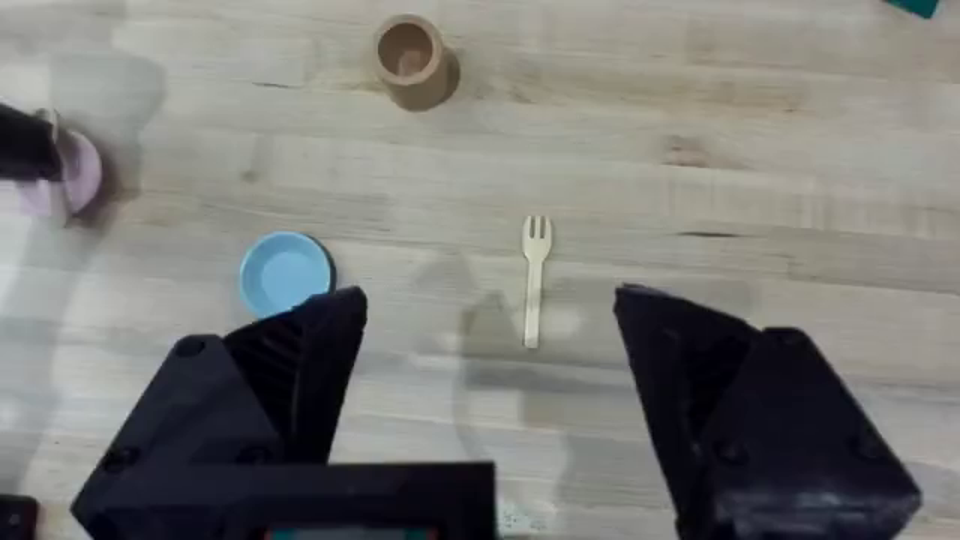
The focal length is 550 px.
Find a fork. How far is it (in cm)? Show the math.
Position in the image: (534, 278)
Endpoints: (537, 216), (537, 347)
Span in the image = 347 - 216 = 131 px
True span: about 11.2 cm
Depth = focal length * true span / span in the image = 550 * 11.2 / 131 = 47.0 cm
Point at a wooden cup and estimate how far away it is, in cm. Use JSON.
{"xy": [411, 56], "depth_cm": 46.7}
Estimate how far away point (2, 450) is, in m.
0.48
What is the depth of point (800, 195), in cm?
47.1
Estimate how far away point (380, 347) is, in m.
0.47
